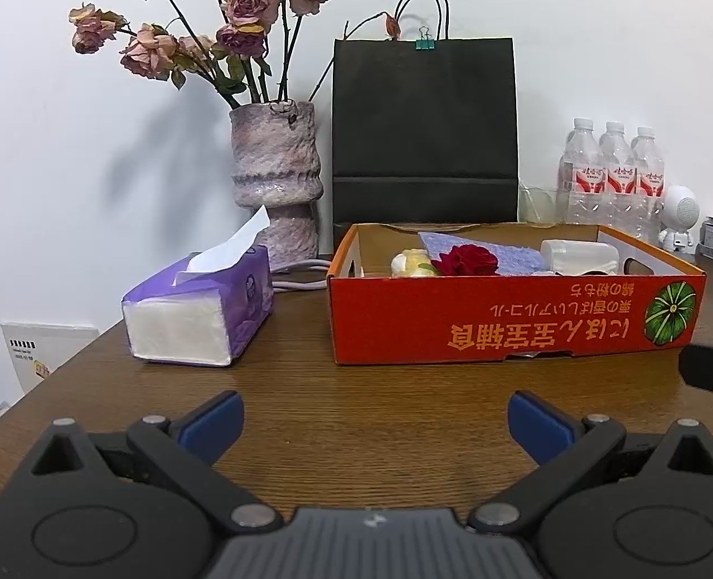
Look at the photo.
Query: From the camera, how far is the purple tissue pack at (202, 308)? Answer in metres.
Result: Approximately 0.303 metres.
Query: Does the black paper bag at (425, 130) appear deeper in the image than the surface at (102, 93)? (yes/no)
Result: No.
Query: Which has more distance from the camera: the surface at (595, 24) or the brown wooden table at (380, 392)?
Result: The surface at (595, 24).
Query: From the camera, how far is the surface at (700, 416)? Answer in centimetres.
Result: Approximately 19.9 centimetres.
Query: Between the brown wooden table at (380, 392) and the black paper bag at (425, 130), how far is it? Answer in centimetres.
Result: Approximately 37.7 centimetres.
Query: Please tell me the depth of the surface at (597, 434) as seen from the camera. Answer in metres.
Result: Approximately 0.080 metres.
